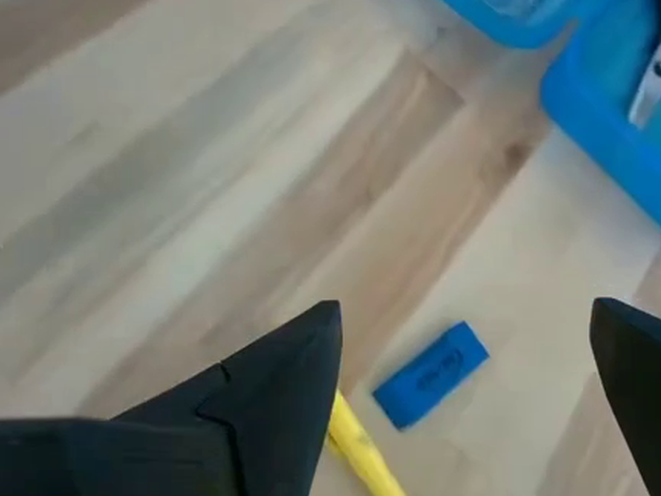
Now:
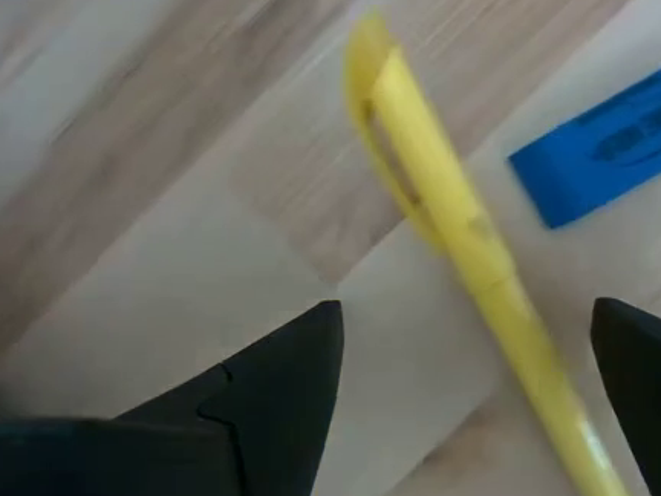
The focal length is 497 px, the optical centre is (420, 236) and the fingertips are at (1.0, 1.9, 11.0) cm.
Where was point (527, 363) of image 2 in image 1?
out of view
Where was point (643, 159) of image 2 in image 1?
[441, 386]
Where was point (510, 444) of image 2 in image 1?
out of view
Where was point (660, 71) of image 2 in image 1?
[441, 337]
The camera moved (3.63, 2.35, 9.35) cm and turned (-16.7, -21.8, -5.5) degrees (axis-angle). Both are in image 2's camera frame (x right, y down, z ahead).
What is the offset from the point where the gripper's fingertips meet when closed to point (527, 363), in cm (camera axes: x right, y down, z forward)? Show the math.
Same point in image 1: out of view, so can't triangulate
Depth by eye ≈ 11.2 cm
Right of the camera = (x - centre x) × depth / focal length = (527 - 420) × 11.2 / 497 = 2.4 cm
Down from the camera = (y - centre y) × depth / focal length = (363 - 236) × 11.2 / 497 = 2.9 cm
From the fingertips = (right, down, depth) - fingertips = (2.4, 2.9, 11.2) - (1.0, 1.9, 11.0) = (1.4, 1.0, 0.2) cm
If I closed now, would that point be between the fingertips? maybe
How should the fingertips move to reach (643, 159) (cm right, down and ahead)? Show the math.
Same point in image 1: (441, 386)
Lens distortion: small
With the camera's turn undone = (441, 386) rotated by (16.7, 21.8, 5.5) degrees = (630, 253)
Disparity in y = 253 - 159 = 94 px
Pixels from centre = 253 - 236 = 17 px
Depth = (focal length × move down - pixels from centre × move ahead) / disparity = (497 × 2.35 - 17 × 9.35) / 94 = (1167.95 - 158.95) / 94 = 1009 / 94 = 10.7 cm
Right of the camera = (x - centre x) × depth / focal length = (643 - 420) × 10.7 / 497 = 4.8 cm
Down from the camera = (y - centre y) × depth / focal length = (159 - 236) × 10.7 / 497 = -1.7 cm
From the fingertips = (right, down, depth) - fingertips = (4.8, -1.7, 10.7) - (1.0, 1.9, 11.0) = (3.8, -3.6, -0.3) cm
If I closed now, would that point be between the fingertips? no
